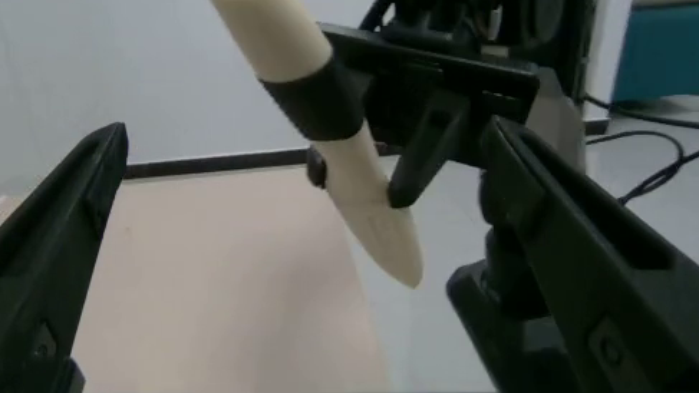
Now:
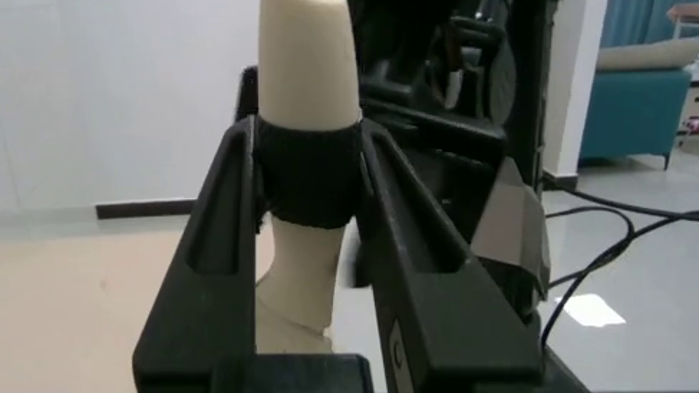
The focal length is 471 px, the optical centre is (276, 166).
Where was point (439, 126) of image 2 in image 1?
moved
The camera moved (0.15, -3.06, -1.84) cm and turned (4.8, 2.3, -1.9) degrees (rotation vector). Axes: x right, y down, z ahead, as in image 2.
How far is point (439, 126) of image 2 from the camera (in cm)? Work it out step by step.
Same point in image 1: it moved, so can't triangulate
Estimated depth ≈ 20.4 cm
